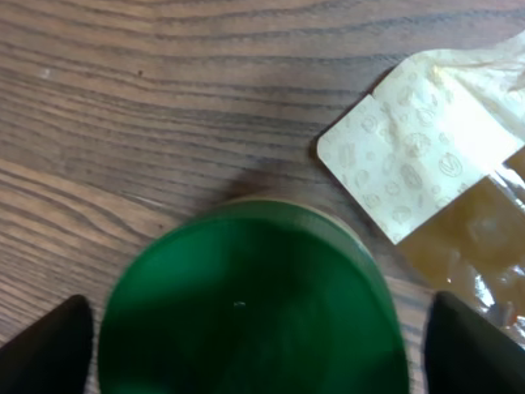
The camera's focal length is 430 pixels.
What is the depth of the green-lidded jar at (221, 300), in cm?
8.4
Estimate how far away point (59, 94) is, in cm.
18.6
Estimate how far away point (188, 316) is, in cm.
8.1
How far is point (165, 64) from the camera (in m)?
0.177
